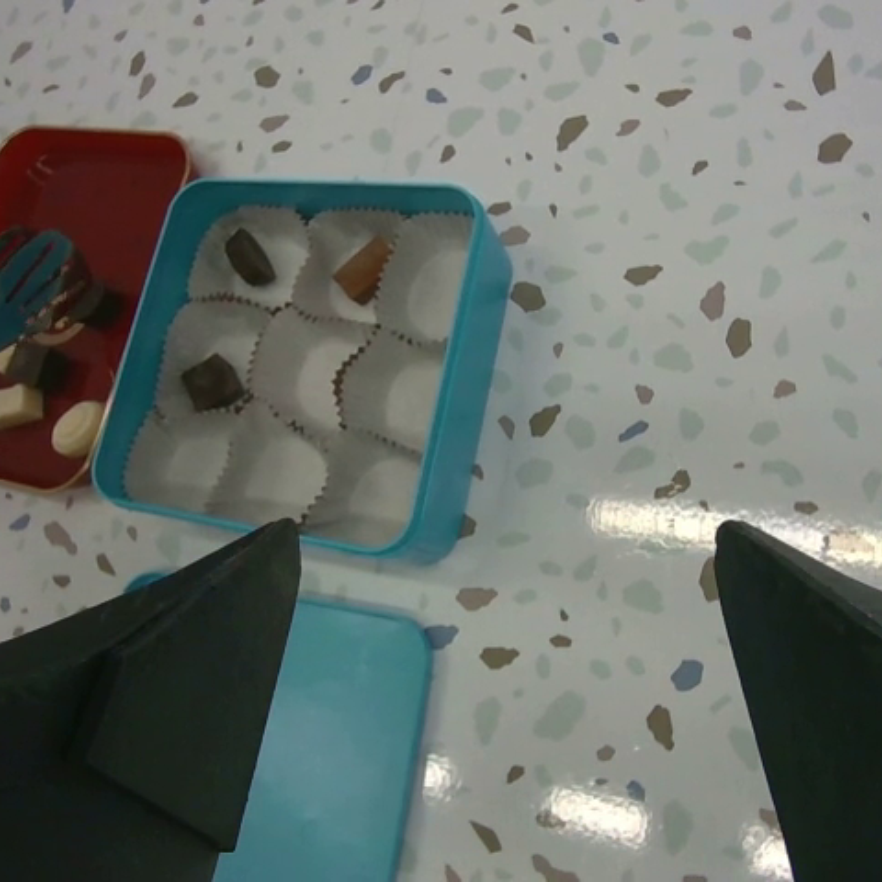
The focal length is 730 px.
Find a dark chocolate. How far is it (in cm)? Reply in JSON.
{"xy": [247, 256], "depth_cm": 42.0}
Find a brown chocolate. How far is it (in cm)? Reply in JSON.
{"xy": [357, 276], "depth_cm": 40.0}
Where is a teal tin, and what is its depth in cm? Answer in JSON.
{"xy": [430, 533], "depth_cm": 33.6}
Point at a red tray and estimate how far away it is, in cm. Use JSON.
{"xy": [90, 184], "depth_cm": 49.2}
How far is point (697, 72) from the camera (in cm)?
39.6
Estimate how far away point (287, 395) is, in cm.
39.3
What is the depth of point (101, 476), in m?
0.368
